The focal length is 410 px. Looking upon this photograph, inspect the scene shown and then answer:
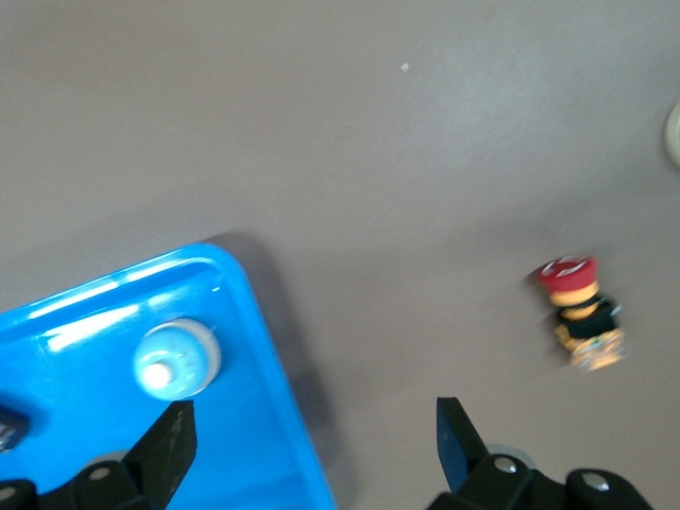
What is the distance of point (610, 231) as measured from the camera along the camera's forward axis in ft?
1.013

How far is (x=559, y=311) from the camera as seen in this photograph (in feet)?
1.001

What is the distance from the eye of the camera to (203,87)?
317mm

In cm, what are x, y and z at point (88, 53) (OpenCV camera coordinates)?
(-19.9, -16.0, 32.0)

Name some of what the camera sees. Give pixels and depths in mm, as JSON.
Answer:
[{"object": "bell", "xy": [175, 358], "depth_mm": 308}]

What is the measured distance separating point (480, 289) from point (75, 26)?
0.377 m

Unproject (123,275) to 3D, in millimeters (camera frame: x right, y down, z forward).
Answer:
(-163, 14, 305)

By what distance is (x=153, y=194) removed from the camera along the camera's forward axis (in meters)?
0.331

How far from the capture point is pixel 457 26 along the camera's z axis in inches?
11.74

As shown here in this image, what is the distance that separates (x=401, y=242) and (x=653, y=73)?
21.6cm

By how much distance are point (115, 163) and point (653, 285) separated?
434mm

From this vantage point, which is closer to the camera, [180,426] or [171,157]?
[180,426]

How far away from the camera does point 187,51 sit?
0.314 meters

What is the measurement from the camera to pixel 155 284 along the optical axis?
326 millimetres

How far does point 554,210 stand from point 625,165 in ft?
0.196

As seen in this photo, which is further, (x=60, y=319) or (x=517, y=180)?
(x=60, y=319)

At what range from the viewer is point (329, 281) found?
12.98 inches

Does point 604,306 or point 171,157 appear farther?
point 171,157
